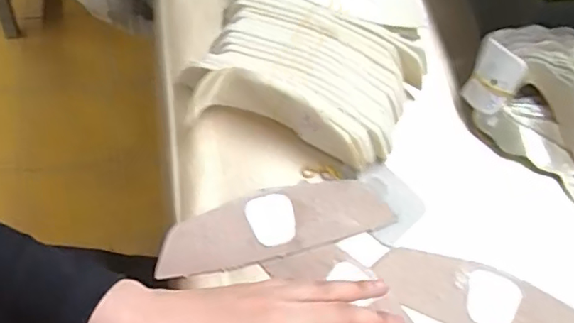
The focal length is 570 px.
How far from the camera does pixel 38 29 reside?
1.271 meters

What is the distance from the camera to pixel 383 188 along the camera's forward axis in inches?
18.01

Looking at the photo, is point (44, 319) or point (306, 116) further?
point (306, 116)

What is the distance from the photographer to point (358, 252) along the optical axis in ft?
1.433

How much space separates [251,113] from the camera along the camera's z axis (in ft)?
1.527

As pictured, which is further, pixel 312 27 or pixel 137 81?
pixel 137 81

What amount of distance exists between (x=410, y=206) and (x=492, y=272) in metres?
0.073

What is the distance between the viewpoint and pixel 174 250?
16.64 inches

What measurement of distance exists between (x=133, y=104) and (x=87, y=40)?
8.20 inches

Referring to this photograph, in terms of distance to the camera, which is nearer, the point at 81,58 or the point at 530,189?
the point at 530,189

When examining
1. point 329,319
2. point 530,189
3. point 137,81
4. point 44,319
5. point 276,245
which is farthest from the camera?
point 137,81

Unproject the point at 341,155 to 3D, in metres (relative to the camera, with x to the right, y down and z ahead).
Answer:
(0.042, -0.005, 0.461)

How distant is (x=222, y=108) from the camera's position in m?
0.464

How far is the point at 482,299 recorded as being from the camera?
16.85 inches

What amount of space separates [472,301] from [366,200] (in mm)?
102

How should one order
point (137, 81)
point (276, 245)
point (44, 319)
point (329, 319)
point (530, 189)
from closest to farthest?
1. point (44, 319)
2. point (329, 319)
3. point (276, 245)
4. point (530, 189)
5. point (137, 81)

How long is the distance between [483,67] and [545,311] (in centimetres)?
18.4

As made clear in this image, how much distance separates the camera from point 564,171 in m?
0.469

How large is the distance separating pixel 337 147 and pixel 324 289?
5.01 inches

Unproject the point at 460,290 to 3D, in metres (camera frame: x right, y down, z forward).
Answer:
(0.124, 0.093, 0.430)

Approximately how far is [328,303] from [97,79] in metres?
1.032

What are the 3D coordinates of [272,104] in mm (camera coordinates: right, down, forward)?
(-12, -44, 450)

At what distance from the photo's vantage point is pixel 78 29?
1274 millimetres
